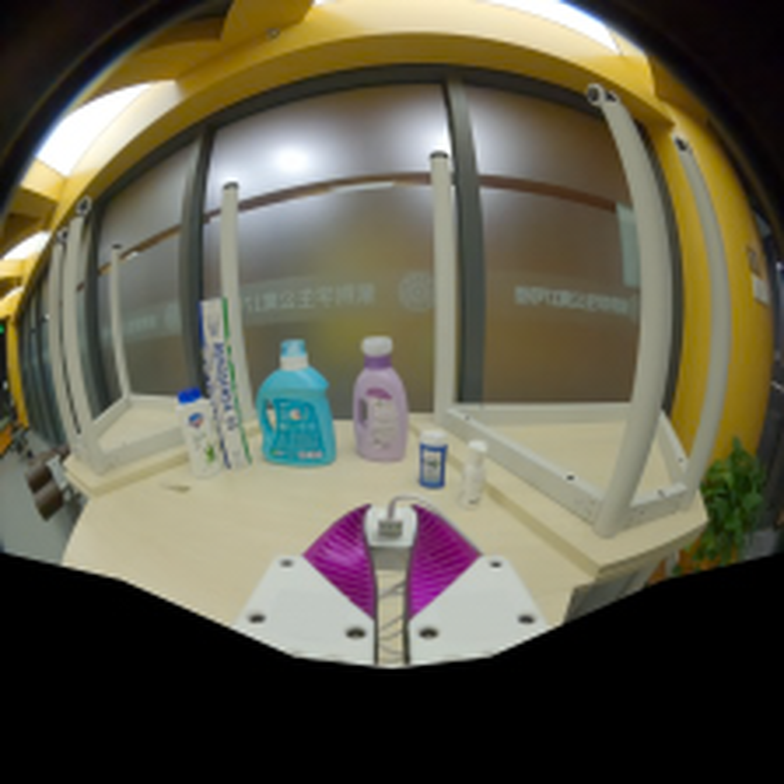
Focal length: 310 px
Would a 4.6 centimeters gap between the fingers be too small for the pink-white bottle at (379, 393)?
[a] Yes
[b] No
[a]
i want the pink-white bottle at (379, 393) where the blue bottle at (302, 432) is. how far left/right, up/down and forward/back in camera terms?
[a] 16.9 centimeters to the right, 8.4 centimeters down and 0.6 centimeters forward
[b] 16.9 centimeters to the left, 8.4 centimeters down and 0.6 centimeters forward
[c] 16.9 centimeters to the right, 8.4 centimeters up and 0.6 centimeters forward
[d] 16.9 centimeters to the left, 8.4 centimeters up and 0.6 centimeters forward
[b]
